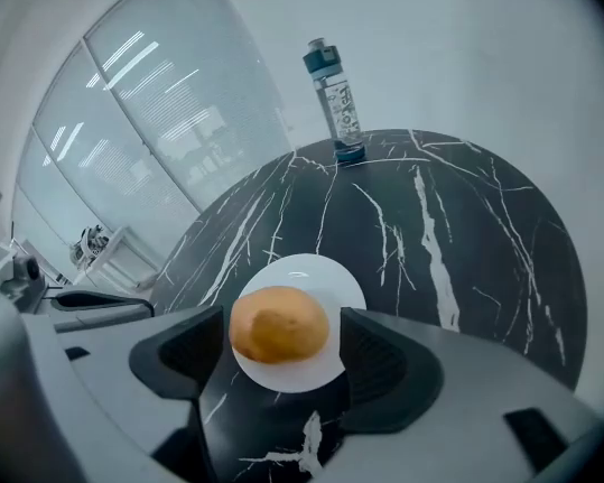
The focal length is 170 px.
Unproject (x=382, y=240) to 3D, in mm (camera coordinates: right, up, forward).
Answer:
(103, 0, 210)

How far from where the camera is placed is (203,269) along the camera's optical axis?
0.298 metres

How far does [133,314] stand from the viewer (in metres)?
0.096

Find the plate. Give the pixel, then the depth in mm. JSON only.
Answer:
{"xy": [312, 276], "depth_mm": 203}

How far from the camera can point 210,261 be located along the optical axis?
0.305 metres

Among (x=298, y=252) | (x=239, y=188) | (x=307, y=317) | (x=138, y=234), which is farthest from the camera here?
(x=138, y=234)

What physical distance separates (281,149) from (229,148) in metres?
0.424

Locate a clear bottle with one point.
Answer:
(336, 99)

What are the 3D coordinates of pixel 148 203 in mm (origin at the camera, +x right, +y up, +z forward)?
(-1429, 333, 1191)

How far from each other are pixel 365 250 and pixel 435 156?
0.877ft

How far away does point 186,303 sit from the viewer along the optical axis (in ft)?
0.829

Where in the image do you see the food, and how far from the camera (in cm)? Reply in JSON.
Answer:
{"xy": [280, 325], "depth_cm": 10.9}

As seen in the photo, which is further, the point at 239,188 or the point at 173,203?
the point at 173,203

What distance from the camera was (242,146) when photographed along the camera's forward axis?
45.30 inches

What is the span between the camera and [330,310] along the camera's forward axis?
0.170 metres

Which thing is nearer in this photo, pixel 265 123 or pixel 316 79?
pixel 316 79

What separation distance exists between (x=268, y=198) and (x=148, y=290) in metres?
2.248

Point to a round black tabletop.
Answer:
(463, 244)

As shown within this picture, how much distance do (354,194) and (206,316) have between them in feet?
0.923

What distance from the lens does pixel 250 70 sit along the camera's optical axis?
796 mm

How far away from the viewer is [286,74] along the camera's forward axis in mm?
860
